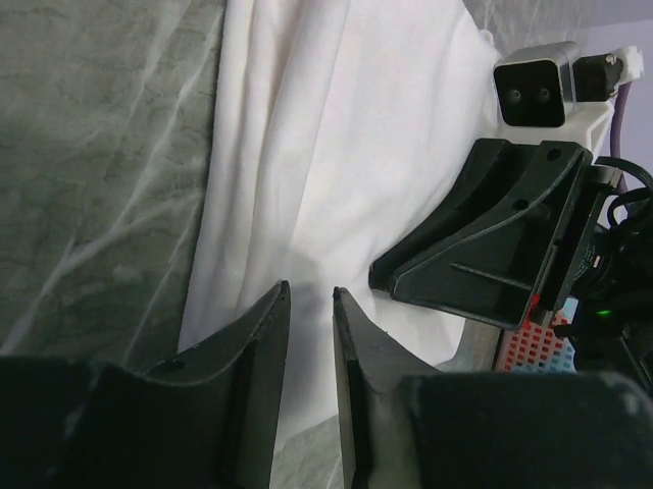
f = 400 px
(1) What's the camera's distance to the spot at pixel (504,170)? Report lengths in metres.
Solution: 0.229
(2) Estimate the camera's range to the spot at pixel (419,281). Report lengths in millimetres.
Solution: 188
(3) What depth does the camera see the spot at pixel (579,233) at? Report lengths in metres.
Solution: 0.208
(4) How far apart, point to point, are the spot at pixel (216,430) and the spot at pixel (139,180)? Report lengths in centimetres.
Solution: 7.6
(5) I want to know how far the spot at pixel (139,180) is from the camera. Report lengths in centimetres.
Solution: 11.2
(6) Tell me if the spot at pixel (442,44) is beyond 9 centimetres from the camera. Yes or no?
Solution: yes
